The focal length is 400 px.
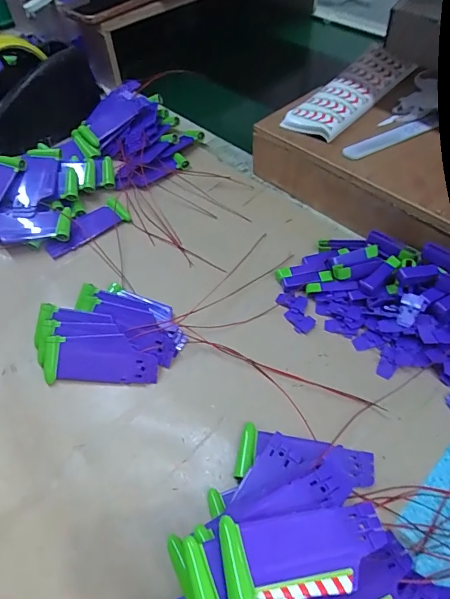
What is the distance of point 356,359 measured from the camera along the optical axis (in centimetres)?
32.2

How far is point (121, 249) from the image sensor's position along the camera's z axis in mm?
405

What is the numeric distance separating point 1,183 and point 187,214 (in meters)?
0.194

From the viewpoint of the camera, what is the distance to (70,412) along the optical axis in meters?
0.308

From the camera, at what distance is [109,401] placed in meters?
0.312

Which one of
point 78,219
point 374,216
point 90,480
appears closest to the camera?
point 90,480

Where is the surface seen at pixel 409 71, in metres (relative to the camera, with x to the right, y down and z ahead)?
(0.208, -0.258, 0.458)

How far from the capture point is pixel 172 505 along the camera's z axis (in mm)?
267

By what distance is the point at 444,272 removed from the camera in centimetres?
32.2

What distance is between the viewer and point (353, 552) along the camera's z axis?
8.29 inches

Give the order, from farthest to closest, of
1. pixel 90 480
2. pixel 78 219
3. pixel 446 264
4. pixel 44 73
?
pixel 44 73 → pixel 78 219 → pixel 446 264 → pixel 90 480

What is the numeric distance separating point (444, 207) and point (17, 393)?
0.375 meters

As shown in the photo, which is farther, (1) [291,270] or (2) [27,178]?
(2) [27,178]

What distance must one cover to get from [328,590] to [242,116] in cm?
75.2

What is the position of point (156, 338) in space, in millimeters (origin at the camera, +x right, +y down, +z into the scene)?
(-55, 31, 324)

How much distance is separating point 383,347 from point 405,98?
280 mm

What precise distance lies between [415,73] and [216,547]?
508mm

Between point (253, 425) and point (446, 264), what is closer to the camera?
point (253, 425)

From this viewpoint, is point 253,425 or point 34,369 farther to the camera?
point 34,369

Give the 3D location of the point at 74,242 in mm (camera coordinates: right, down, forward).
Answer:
(-152, -58, 410)

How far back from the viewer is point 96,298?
34.1 cm

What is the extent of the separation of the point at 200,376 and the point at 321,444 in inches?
4.03

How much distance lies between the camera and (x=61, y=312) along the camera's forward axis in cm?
33.5
